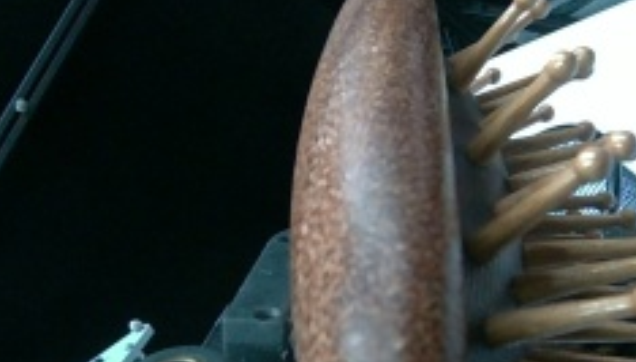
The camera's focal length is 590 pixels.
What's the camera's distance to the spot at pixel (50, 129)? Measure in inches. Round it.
From where the picture was taken, the spot at pixel (50, 129) is about 49 inches away.
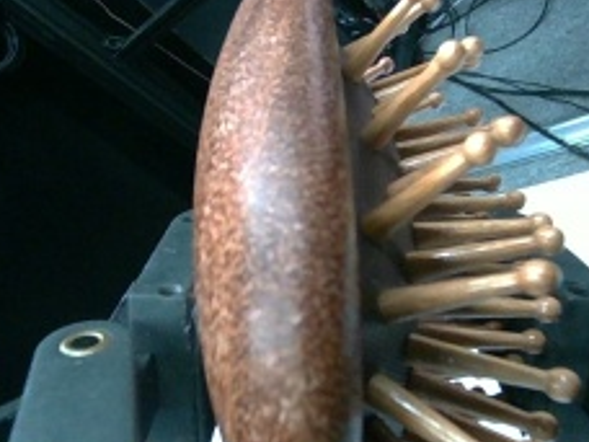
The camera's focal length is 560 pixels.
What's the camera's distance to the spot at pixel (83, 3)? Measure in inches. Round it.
From where the picture was taken, the spot at pixel (83, 3) is about 53 inches away.
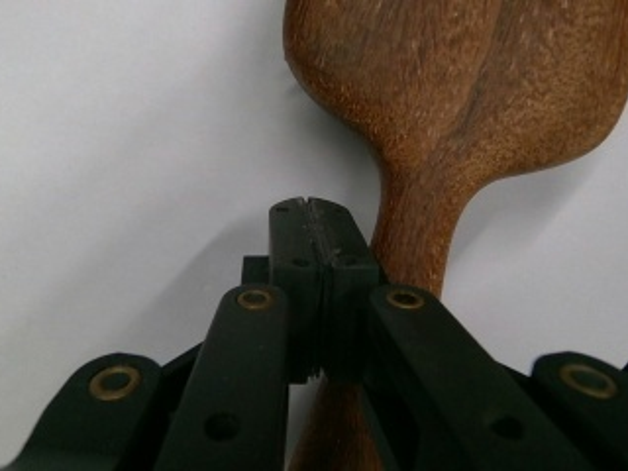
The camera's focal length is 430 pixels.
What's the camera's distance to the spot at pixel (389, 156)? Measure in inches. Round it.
From where the picture was taken, the spot at pixel (389, 156) is about 4 inches away.
